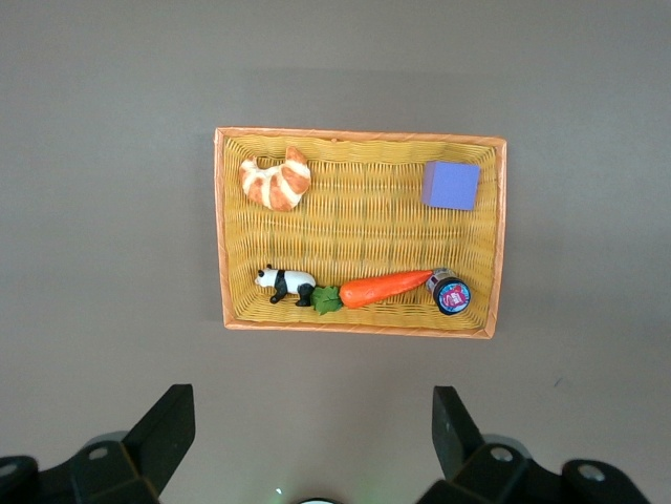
The length of the yellow tray at pixel 360,225 is about 39.6 cm.
Edge to edge, the yellow tray at pixel 360,225 spans 27.8 cm.
The yellow tray at pixel 360,225 lies at roughly 62.2 cm from the camera.
